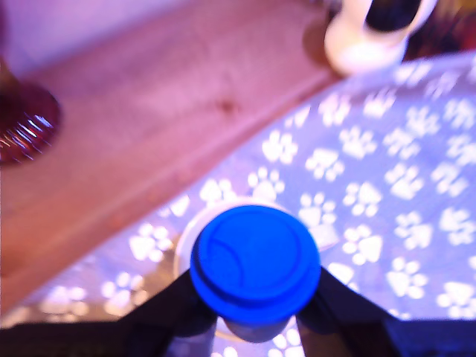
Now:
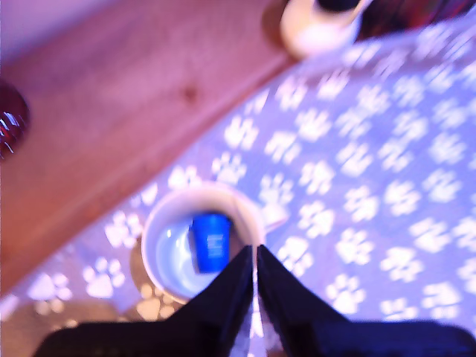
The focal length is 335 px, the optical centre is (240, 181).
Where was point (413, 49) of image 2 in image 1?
[467, 70]
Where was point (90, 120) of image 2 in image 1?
[123, 126]
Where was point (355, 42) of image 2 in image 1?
[402, 62]
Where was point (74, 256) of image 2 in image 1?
[94, 268]
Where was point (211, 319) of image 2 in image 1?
on the gripper
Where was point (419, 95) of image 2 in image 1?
[471, 119]
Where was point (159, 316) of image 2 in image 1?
hidden
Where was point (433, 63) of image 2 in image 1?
out of view
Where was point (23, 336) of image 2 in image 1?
out of view
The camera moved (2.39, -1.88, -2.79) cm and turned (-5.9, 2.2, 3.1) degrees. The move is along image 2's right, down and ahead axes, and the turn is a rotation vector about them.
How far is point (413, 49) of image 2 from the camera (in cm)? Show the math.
Same point in image 1: (467, 70)
Lens distortion: small
Corrected for the turn = (467, 70) rotated by (5.9, -2.2, -3.1) degrees = (450, 21)
Disparity in x = 450 - 413 = 37 px
Pixels from centre = 450 - 240 = 210 px
Depth = (focal length × move right - pixels from centre × move ahead) / disparity = (335 × 2.39 - 210 × (-2.79)) / 37 = (800.65 - (-585.9)) / 37 = 1386.55 / 37 = 37.5 cm
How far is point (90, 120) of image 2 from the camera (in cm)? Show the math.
Same point in image 1: (123, 126)
Lens distortion: small
Corrected for the turn = (123, 126) rotated by (5.9, -2.2, -3.1) degrees = (102, 96)
Disparity in y = 96 - 120 = -24 px
Pixels from centre = 96 - 181 = -85 px
Depth = (focal length × move down - pixels from centre × move ahead) / disparity = (335 × (-1.88) - (-85) × (-2.79)) / (-24) = (-629.8 - 237.15) / (-24) = -866.95 / (-24) = 36.1 cm
